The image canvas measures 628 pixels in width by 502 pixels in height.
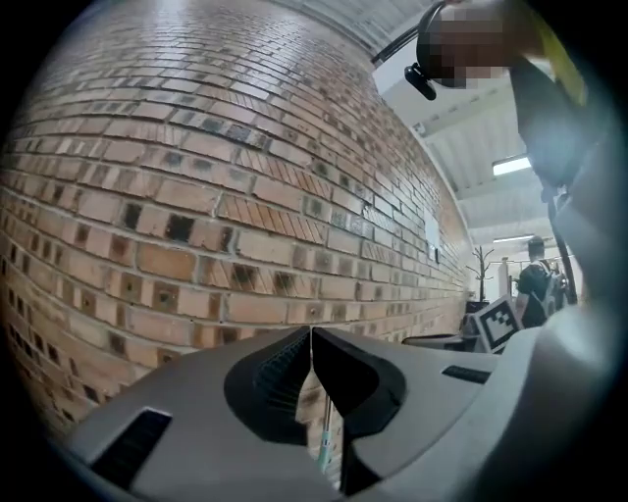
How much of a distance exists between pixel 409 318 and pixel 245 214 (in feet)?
2.349

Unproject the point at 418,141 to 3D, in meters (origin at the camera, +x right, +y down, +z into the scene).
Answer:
(0.908, -0.956, 0.963)

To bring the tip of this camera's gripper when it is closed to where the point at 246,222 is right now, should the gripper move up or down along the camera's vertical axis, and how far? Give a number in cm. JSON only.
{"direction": "up", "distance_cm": 10.9}

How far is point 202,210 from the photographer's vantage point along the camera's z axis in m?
0.228

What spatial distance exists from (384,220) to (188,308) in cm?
58.9

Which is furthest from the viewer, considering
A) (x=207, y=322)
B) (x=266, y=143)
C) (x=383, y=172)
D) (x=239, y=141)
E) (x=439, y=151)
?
(x=439, y=151)

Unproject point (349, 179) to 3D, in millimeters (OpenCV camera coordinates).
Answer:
(109, -219, 426)

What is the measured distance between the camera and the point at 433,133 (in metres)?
1.009

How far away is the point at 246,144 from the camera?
27.5 cm

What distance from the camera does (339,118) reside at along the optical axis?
44.5cm

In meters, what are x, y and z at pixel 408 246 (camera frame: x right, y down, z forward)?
(0.406, -0.018, 0.578)

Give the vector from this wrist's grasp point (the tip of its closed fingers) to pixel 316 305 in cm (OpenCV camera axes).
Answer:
(-0.4, 7.3, 22.0)

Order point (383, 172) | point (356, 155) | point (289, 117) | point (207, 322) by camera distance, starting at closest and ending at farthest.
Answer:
1. point (207, 322)
2. point (289, 117)
3. point (356, 155)
4. point (383, 172)

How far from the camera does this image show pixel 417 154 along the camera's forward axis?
2.798ft

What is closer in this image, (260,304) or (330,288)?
(260,304)

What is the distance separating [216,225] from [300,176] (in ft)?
0.728

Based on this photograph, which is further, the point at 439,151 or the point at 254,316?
the point at 439,151

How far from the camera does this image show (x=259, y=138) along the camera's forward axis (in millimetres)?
291

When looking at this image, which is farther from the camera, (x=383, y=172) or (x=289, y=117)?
(x=383, y=172)

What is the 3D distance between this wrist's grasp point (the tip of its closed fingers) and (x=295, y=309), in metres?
0.212

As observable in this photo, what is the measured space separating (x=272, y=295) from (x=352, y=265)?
0.226m

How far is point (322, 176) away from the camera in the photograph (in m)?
0.373

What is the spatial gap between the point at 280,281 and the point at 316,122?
49.0 cm

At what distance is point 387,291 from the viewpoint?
0.470 m

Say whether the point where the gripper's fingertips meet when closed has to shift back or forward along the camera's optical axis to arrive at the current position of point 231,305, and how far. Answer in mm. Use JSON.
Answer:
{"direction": "forward", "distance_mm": 131}

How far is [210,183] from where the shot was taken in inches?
9.30

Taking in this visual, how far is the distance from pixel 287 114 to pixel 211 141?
0.785 ft
